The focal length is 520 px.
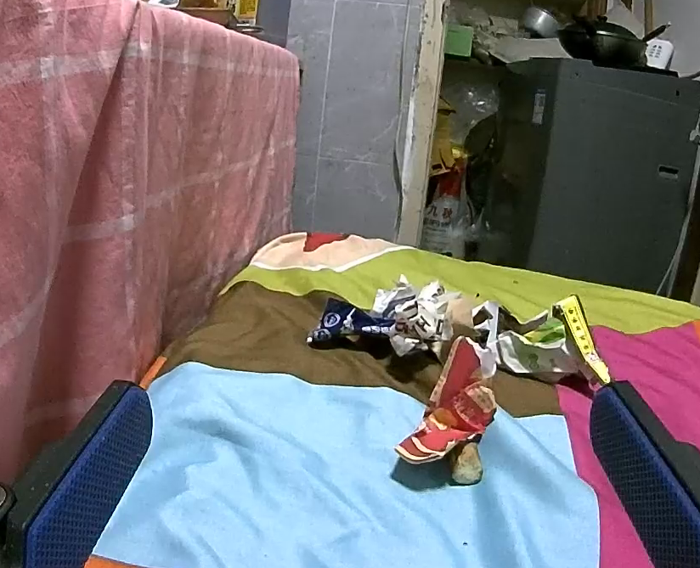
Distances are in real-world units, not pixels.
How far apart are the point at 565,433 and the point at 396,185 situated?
2.303 feet

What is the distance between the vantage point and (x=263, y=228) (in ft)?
2.211

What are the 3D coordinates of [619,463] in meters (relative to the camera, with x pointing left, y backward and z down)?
(-0.055, -0.093, 0.038)

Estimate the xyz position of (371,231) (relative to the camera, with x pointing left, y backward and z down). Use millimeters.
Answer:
(-40, -964, -97)

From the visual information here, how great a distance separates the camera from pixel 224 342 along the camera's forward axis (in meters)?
0.351

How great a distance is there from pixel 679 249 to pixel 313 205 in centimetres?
104.8

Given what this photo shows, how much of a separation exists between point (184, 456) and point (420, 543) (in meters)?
0.122

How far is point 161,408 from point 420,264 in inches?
13.55

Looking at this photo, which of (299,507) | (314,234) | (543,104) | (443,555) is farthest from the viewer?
(543,104)

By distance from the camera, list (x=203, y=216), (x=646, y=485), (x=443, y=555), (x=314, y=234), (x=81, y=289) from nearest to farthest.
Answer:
(x=646, y=485), (x=443, y=555), (x=81, y=289), (x=203, y=216), (x=314, y=234)

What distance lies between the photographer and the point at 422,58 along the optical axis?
851 mm

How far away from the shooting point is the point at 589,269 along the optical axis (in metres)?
1.318

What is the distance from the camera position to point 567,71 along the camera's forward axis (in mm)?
1141

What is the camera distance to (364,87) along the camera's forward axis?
872 mm

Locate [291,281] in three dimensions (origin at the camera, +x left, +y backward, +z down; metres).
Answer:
(0.054, -0.481, -0.002)

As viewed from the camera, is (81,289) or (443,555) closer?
(443,555)

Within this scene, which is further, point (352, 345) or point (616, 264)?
point (616, 264)

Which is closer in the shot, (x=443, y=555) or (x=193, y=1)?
(x=443, y=555)

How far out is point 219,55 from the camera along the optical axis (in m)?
0.424

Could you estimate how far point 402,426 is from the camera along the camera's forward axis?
0.290m

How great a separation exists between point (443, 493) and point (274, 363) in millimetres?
140

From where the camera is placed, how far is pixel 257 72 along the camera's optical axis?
0.549 meters

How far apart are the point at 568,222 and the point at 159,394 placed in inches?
48.26
